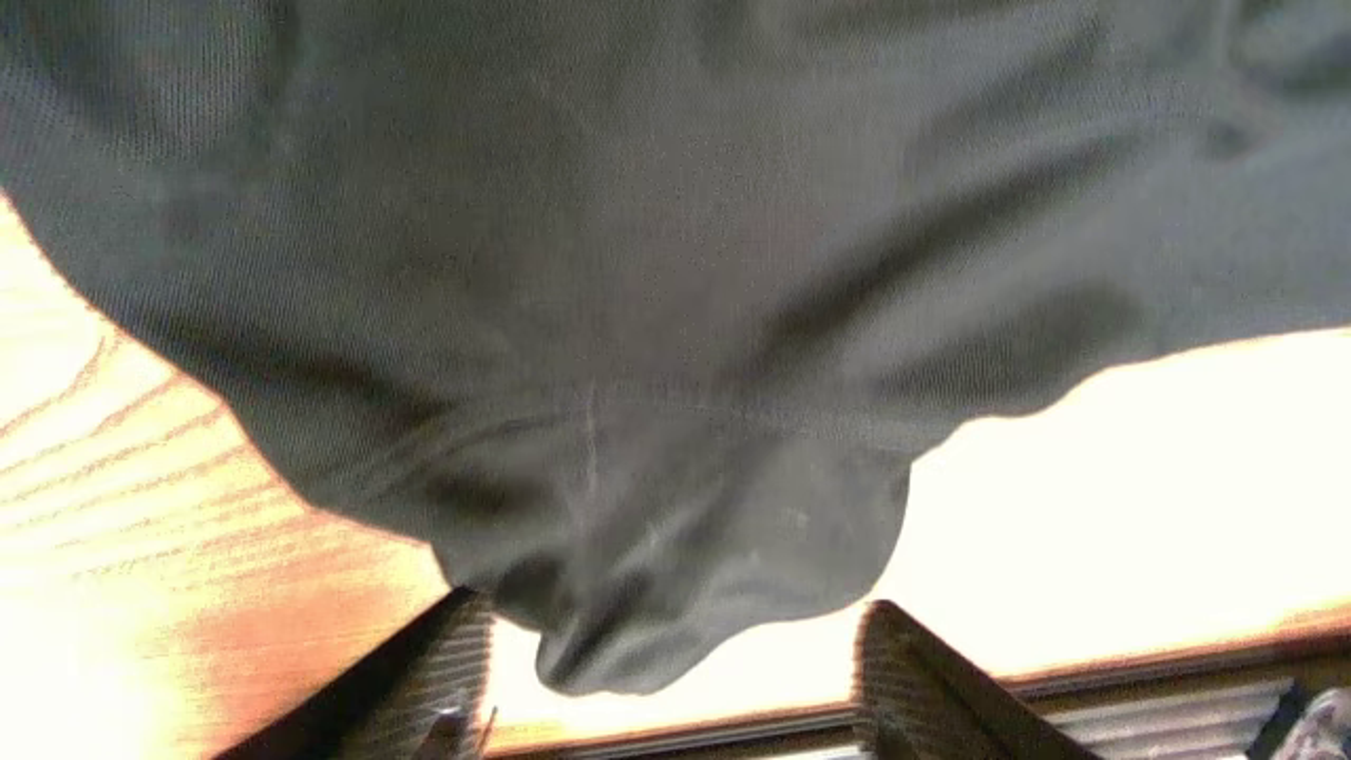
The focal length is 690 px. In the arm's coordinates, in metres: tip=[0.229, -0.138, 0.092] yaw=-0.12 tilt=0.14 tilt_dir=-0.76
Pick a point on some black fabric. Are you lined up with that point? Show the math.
Black fabric: pixel (594, 264)
Spot straight below the gripper: (631, 312)
Offset right in the image ≈ -0.009 m
Offset up in the image ≈ 0.014 m
Image right, in the arm's axes = (cos(yaw), sin(yaw)) = (cos(-0.12), sin(-0.12)) = (0.993, -0.120)
Image up, in the arm's axes = (-sin(yaw), cos(yaw)) = (0.120, 0.993)
Move = offset right * image right + offset up * image up = -0.009 * (0.993, -0.120) + 0.014 * (0.120, 0.993) = (-0.007, 0.015) m
Goal = tip + move = (0.229, -0.138) + (-0.007, 0.015) = (0.222, -0.123) m
Distance to move = sqrt((-0.007)^2 + 0.015^2) = 0.017 m
Lined up (within 0.02 m)? 0.017 < 0.02, so yes
